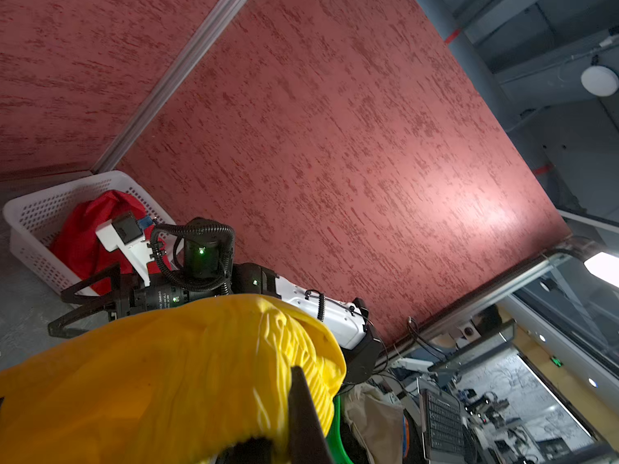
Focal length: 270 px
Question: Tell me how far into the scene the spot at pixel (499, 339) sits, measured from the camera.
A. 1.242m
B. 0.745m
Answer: B.

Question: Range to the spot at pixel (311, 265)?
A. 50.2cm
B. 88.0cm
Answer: B.

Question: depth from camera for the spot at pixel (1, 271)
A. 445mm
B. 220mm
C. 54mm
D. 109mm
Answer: A.

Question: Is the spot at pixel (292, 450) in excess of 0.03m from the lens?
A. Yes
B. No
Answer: A.

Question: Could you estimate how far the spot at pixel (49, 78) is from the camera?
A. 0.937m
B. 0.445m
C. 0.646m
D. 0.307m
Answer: B.

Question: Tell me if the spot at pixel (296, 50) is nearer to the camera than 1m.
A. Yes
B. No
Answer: A.

